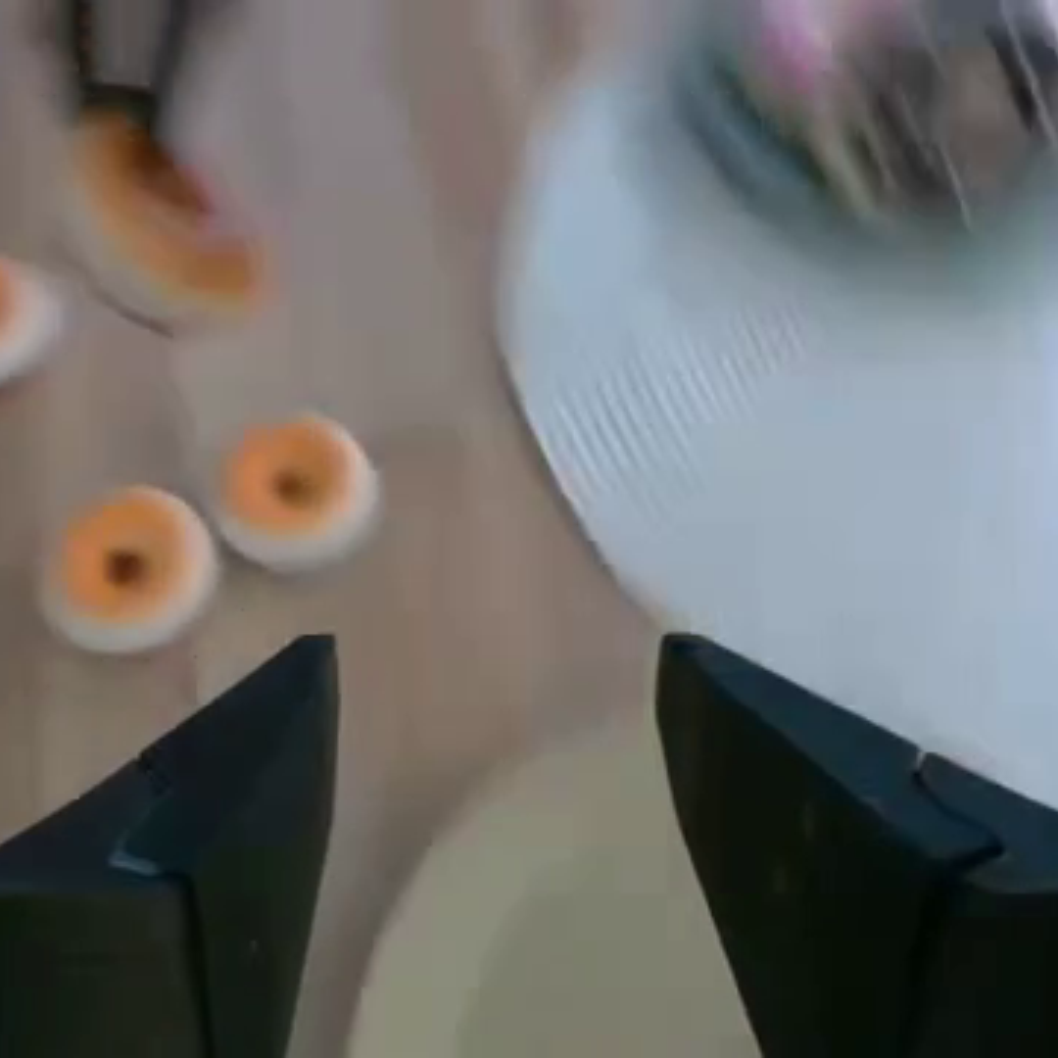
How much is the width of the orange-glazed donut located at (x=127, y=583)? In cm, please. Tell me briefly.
Around 4.8 cm across.
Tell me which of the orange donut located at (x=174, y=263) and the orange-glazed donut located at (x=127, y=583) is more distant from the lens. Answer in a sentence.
The orange-glazed donut is the more distant one.
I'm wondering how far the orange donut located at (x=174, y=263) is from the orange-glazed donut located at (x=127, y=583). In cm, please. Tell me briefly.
Best guess: 12.6 cm.
